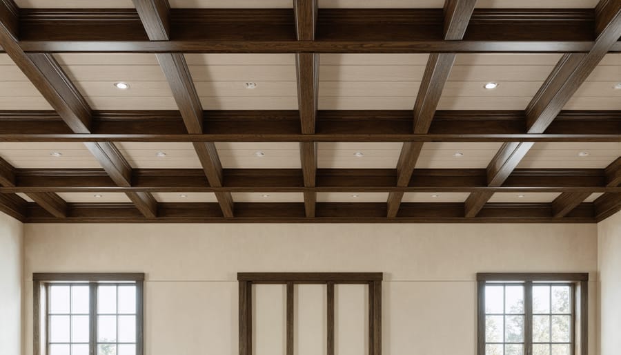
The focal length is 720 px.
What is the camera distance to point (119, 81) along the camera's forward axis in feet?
20.8

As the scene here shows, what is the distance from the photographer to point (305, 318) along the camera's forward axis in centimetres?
1048

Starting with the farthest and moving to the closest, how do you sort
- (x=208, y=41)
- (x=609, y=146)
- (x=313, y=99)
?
(x=609, y=146) > (x=313, y=99) > (x=208, y=41)

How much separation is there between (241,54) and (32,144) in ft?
11.4

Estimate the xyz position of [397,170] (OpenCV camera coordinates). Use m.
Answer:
(1.07, -0.08, 8.86)

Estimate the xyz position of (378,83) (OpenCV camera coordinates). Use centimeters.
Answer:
(60, -83, 634)

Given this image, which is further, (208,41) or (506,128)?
(506,128)

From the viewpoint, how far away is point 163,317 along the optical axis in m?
10.5

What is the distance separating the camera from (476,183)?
8953 millimetres

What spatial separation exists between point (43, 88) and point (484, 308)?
23.2 feet

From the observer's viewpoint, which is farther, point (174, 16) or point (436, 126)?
point (436, 126)

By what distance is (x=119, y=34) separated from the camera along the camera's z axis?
5020 millimetres

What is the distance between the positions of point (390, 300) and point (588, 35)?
6193mm

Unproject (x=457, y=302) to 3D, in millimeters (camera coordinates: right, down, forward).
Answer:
(2138, 1816, 10500)

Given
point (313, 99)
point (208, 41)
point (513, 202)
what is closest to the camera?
point (208, 41)

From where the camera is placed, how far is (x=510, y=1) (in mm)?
4918

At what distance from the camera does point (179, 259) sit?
10.6 m

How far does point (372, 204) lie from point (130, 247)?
142 inches

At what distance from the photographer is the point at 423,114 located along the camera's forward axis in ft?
21.5

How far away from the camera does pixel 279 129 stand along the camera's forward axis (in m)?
7.07

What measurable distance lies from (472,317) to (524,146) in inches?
145

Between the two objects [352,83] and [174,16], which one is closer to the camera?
[174,16]

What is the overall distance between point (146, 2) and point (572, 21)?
2921 millimetres
